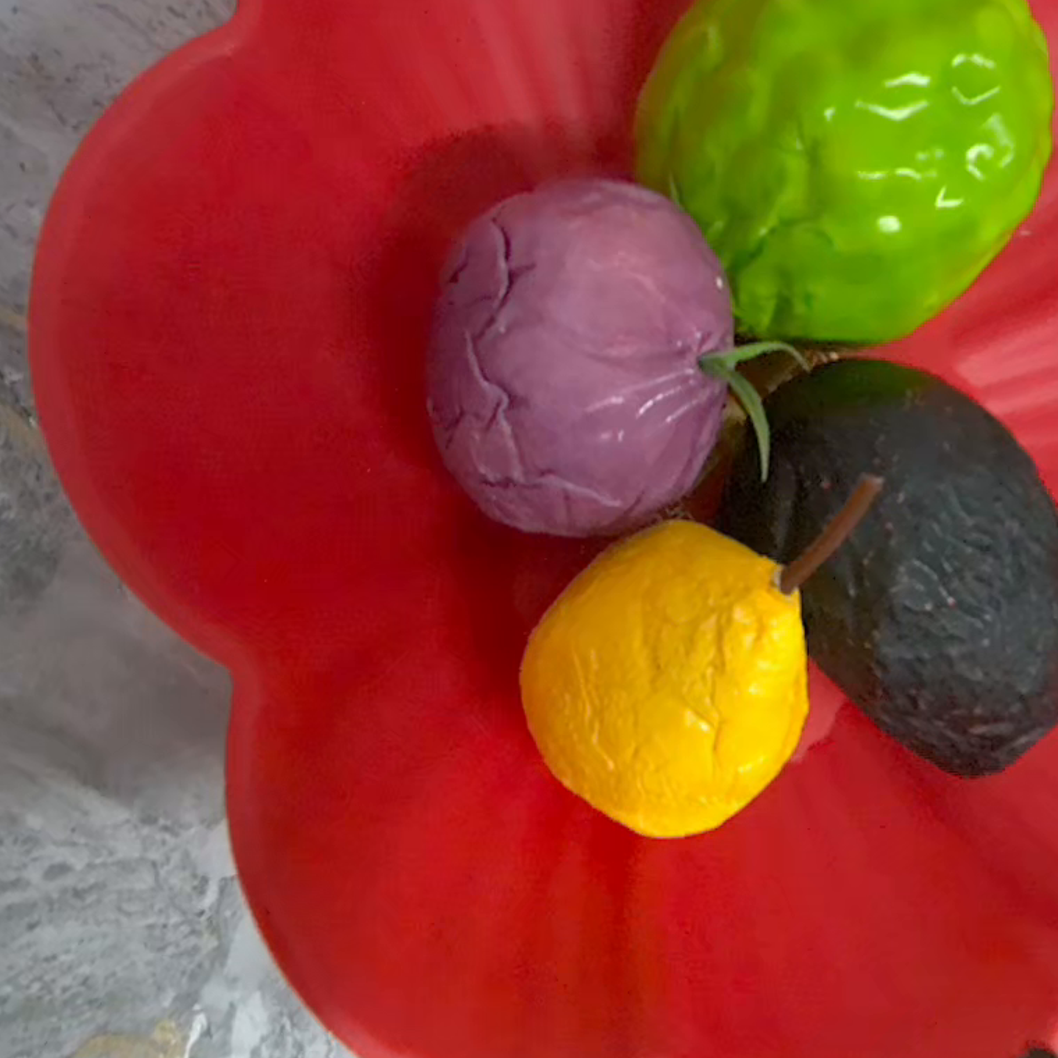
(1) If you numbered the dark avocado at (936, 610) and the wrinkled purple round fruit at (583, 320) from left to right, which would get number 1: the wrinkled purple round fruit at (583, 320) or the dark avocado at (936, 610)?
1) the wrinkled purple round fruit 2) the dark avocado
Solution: 1
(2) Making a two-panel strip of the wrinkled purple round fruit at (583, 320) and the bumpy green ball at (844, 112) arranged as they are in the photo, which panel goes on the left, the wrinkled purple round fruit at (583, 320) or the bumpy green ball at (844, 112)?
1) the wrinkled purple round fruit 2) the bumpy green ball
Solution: 1
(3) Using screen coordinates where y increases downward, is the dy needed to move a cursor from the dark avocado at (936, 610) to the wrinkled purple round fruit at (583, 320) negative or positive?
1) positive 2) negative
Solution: 2
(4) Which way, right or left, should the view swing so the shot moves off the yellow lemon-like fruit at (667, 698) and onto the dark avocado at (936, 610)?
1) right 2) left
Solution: 1
